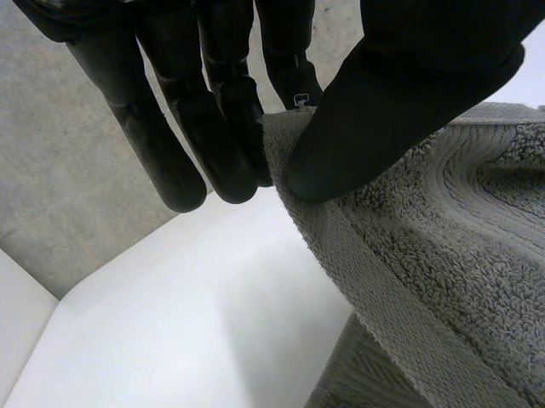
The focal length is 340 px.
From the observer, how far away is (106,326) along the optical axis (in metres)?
0.391

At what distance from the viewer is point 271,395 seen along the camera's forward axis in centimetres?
20.0

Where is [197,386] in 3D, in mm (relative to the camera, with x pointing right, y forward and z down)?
(-53, 235, 128)

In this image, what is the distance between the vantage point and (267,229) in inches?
15.08

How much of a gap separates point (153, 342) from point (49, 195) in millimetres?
389

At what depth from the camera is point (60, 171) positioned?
0.552m

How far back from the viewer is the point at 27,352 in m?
0.455

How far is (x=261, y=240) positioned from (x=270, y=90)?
0.363m

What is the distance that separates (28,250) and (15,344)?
0.181 metres

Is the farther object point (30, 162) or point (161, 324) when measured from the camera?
point (30, 162)

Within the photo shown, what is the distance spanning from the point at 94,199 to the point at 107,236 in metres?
0.073

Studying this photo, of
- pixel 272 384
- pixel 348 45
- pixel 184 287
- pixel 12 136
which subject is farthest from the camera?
pixel 348 45

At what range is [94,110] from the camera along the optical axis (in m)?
0.543

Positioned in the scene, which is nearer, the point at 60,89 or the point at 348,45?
the point at 60,89

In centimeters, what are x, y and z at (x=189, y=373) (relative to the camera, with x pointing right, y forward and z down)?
(-6.3, 25.0, 12.6)

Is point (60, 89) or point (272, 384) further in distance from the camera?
point (60, 89)

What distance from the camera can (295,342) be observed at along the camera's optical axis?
0.223 meters

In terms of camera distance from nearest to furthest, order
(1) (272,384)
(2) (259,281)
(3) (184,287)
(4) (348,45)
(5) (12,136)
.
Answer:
1. (1) (272,384)
2. (2) (259,281)
3. (3) (184,287)
4. (5) (12,136)
5. (4) (348,45)

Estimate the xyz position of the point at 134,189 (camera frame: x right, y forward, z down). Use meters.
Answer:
(-0.249, 0.596, -0.030)

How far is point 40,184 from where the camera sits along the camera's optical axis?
1.801 feet

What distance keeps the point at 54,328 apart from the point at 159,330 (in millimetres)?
275

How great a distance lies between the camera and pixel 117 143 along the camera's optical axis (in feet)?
1.861

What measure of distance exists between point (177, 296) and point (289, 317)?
163 millimetres
